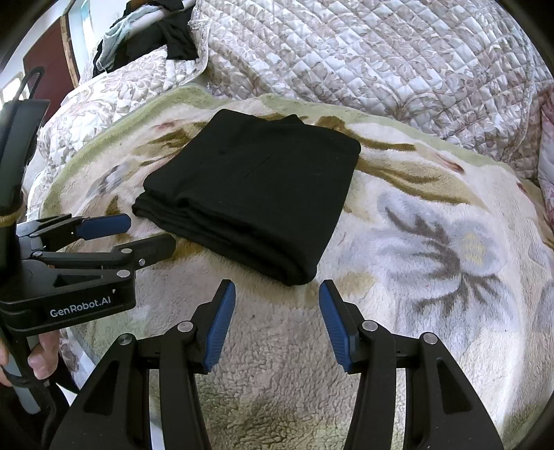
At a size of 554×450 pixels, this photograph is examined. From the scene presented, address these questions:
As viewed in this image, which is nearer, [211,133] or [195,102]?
[211,133]

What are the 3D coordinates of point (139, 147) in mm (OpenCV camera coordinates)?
(-230, -142, 286)

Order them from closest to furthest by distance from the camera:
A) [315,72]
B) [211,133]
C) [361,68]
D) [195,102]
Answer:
[211,133] → [361,68] → [315,72] → [195,102]

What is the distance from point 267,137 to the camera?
0.233m

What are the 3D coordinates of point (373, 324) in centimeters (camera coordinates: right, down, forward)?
(4.0, 3.9, 7.5)

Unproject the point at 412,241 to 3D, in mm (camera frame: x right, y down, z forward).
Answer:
(118, 9, 156)

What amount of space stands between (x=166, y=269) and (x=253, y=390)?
0.111m

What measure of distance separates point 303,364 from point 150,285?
125 mm

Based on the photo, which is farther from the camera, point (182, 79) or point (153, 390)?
point (182, 79)

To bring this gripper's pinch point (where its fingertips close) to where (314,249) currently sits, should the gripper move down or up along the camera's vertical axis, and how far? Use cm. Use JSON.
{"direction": "up", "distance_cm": 2.6}

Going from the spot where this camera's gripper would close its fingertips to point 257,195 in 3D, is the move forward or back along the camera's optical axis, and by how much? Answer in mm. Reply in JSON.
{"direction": "forward", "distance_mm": 27}

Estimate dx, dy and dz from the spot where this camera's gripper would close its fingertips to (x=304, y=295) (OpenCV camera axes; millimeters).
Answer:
(17, 5, 2)

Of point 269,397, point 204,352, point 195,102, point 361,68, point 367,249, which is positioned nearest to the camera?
point 204,352

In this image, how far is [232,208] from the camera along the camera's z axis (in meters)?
0.143

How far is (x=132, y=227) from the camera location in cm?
19.3

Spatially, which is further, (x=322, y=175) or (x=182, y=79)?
(x=182, y=79)

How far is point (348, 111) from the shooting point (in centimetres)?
31.2

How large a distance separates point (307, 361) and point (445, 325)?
10.2 centimetres

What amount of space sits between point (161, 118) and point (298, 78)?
0.972ft

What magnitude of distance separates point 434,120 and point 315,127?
0.275 m

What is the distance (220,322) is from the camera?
84mm

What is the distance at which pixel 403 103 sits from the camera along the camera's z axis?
29.2 centimetres

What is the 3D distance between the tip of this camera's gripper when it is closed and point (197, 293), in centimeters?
5.7

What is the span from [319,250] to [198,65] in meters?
0.567

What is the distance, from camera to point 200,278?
146mm

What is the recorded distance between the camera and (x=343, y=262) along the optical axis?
0.147 meters

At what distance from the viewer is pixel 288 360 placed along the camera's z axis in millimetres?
104
